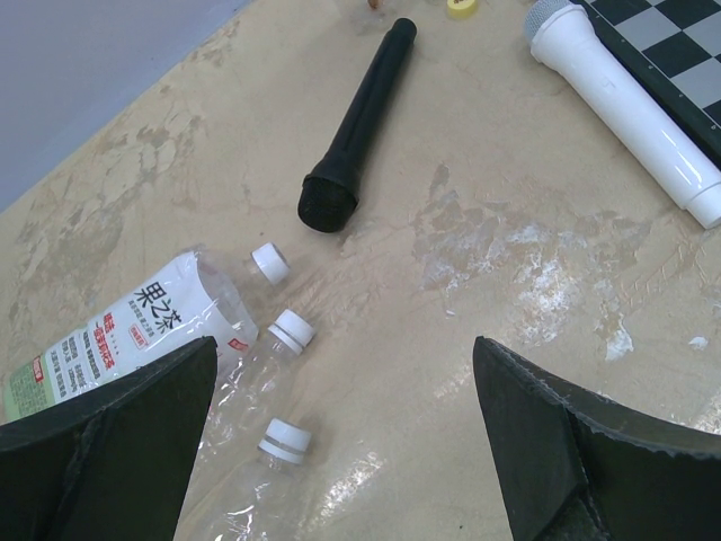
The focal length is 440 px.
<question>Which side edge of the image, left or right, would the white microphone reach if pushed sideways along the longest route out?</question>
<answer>Left.</answer>
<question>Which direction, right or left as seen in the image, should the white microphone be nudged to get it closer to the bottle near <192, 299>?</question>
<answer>Left.</answer>
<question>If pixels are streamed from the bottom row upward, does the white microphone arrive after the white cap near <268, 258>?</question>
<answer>Yes.</answer>
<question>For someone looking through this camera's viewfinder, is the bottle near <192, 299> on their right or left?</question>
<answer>Left.</answer>
